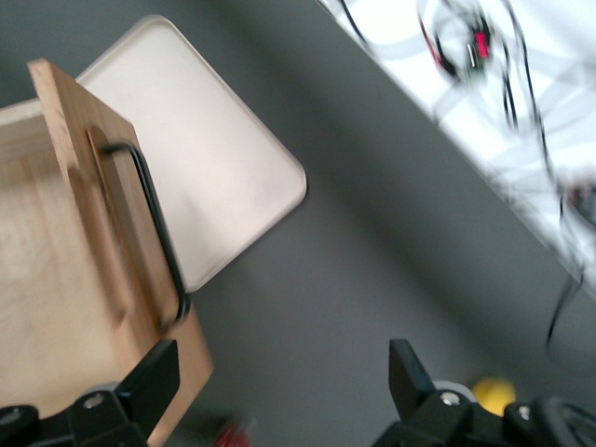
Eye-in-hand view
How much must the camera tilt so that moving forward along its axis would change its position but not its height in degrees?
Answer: 88
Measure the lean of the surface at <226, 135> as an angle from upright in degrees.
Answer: 89
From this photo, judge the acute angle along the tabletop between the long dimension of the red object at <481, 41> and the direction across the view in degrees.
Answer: 77
